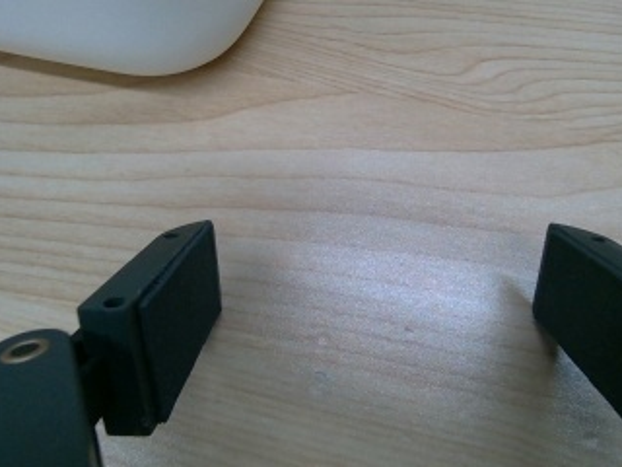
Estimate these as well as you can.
Q: Is distance camera to the surface at (x=315, y=283) smaller than 19 cm? Write 1 for yes and 0 for no.
A: 1
Q: please estimate depth for the surface at (x=360, y=436)
Give it in cm.
A: The distance from the camera to the surface at (x=360, y=436) comes out to 8.9 cm.
Q: is the surface at (x=286, y=24) further away than 22 cm from cam
Write 1 for yes and 0 for no.
A: 0
